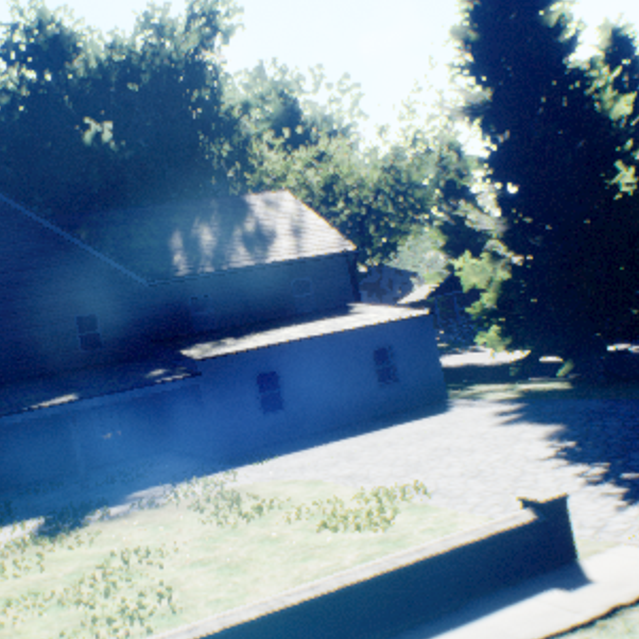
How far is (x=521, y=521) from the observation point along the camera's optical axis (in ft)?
31.0

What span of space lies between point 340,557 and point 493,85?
1854 cm

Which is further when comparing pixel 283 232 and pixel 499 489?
pixel 283 232

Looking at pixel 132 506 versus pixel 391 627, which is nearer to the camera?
pixel 391 627

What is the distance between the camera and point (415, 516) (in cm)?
1296

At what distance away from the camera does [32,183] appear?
39140mm

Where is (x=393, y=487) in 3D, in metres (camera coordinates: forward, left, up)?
(15.37, -1.51, -3.69)

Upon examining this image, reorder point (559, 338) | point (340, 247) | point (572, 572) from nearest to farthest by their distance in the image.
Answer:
point (572, 572) < point (559, 338) < point (340, 247)

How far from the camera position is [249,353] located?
24.1 m

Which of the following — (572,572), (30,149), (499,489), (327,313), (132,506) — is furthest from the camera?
(30,149)

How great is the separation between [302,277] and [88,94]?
2030 centimetres

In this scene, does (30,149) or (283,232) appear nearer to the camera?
(283,232)

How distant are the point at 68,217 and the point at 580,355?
876 inches

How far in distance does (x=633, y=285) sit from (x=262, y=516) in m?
14.7

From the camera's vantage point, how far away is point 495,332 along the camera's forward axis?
25599 mm

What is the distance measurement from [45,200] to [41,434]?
70.2ft

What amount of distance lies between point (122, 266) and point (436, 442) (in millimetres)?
14345

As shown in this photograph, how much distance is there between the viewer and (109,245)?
96.2 feet

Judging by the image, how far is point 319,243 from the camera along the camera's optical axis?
1286 inches

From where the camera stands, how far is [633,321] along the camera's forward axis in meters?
25.1

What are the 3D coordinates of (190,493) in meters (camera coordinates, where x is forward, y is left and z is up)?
(17.88, 3.54, -4.70)

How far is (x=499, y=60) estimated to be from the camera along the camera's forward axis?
24382 mm

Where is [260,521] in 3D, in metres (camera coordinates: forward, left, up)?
(14.16, 1.30, -4.23)
